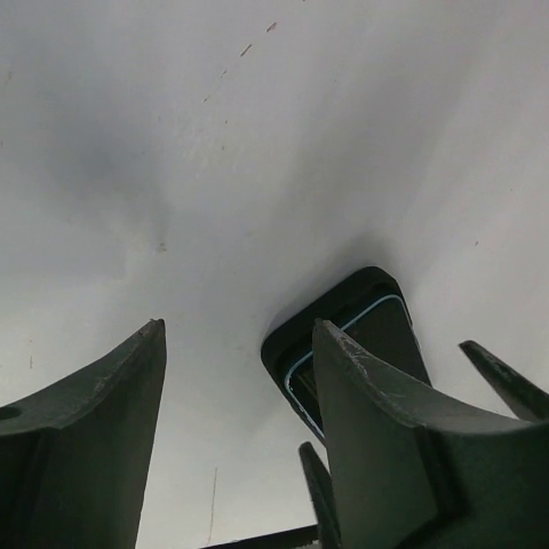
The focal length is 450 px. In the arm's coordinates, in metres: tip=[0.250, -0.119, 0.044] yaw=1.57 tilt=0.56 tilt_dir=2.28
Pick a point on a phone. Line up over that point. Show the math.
Phone: pixel (366, 303)
Going straight down, the gripper lands at: (200, 276)
Gap right in the image: about 0.074 m
Gap up in the image: about -0.027 m
Image right, in the arm's axes = (cos(yaw), sin(yaw)) = (cos(1.57), sin(1.57)) = (0.001, 1.000)
Image up, in the arm's axes = (-sin(yaw), cos(yaw)) = (-1.000, 0.001)
Move = gap right * image right + gap up * image up = 0.074 * (0.001, 1.000) + (-0.027) * (-1.000, 0.001) = (0.027, 0.074) m
Target = tip + move = (0.250, -0.119) + (0.027, 0.074) = (0.277, -0.045) m
Length of the move = sqrt(0.027^2 + 0.074^2) = 0.079 m
Already lined up (within 0.02 m)? 0.079 >= 0.02, so no
